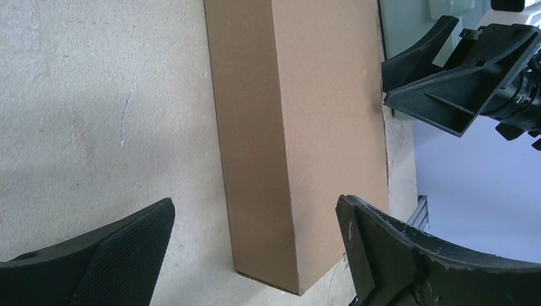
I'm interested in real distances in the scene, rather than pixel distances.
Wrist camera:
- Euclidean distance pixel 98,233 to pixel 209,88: 129 millimeters
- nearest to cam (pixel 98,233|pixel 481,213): Pixel 98,233
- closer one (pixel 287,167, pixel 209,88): Pixel 287,167
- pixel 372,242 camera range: 111 millimeters
